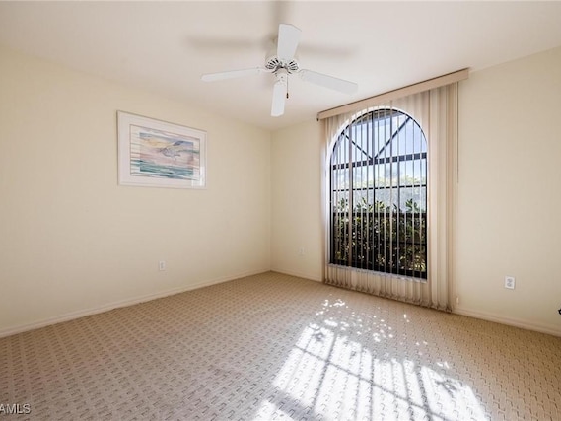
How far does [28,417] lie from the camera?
1514 millimetres

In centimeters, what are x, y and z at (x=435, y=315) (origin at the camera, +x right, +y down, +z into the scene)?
(158, 106, 292)

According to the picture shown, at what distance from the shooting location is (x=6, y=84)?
245 cm

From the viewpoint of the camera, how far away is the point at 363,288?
367 cm

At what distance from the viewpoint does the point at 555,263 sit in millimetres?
2475

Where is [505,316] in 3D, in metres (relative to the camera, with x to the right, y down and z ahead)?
(2.12, 1.00, 2.71)

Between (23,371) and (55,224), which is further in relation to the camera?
(55,224)

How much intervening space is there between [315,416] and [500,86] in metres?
3.20

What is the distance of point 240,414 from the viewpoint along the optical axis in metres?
1.56

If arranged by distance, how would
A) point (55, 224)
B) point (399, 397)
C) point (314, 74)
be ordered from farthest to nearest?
point (55, 224)
point (314, 74)
point (399, 397)

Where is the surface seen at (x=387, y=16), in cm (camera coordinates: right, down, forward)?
(78, -140, 207)

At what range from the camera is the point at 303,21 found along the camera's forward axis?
2.13 metres

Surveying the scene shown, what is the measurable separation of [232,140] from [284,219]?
1.49 m

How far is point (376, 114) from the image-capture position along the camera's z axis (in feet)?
11.6

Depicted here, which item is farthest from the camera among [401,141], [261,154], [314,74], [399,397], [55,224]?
[261,154]

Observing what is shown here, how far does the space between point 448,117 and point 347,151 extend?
122cm

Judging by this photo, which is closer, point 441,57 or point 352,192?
point 441,57

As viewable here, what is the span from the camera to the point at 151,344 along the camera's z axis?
2.30 meters

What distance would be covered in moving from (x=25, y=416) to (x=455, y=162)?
3.84 m

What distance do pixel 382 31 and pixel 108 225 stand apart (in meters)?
3.17

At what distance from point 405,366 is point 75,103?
12.2ft

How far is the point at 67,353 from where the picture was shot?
215cm

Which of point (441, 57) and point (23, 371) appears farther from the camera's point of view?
point (441, 57)
